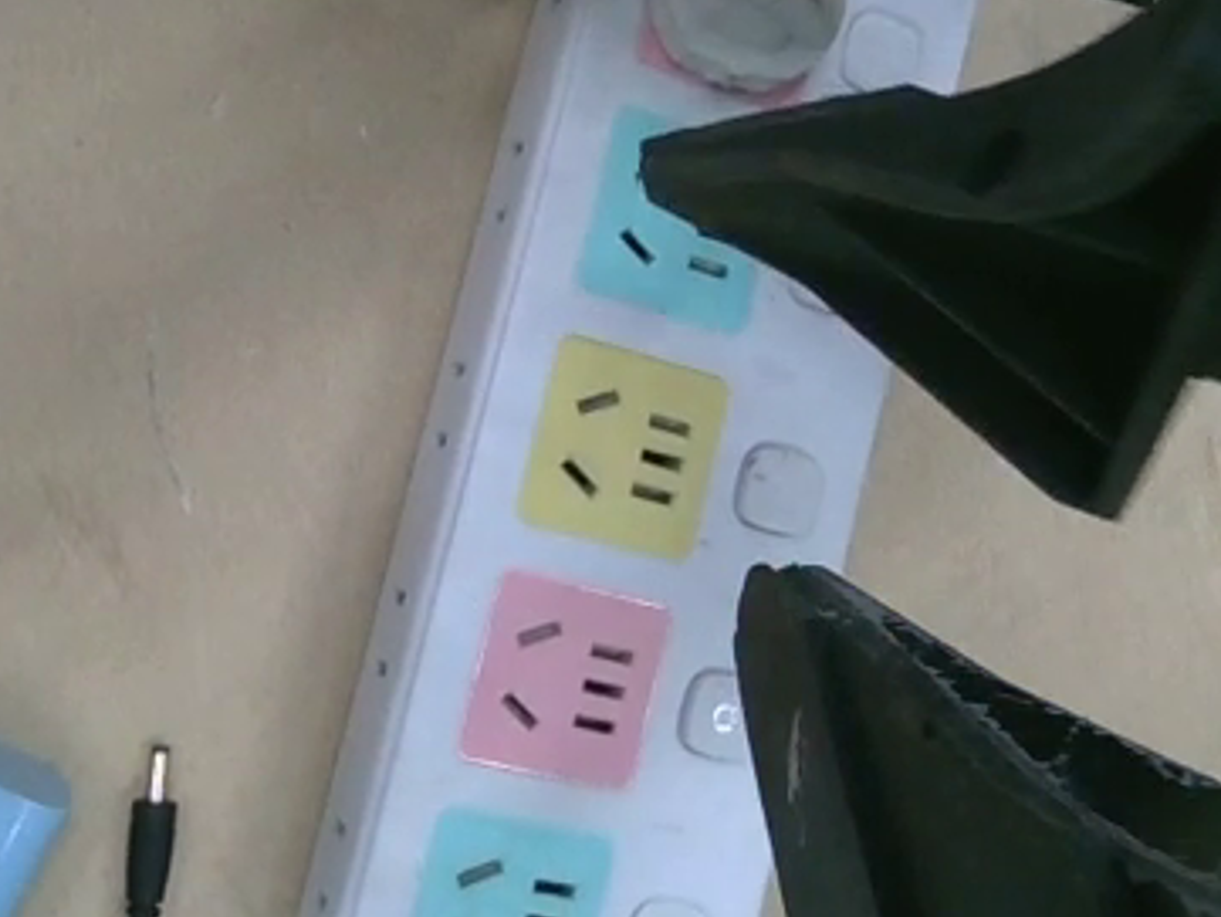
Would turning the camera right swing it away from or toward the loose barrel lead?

away from

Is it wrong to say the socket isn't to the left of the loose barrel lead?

no

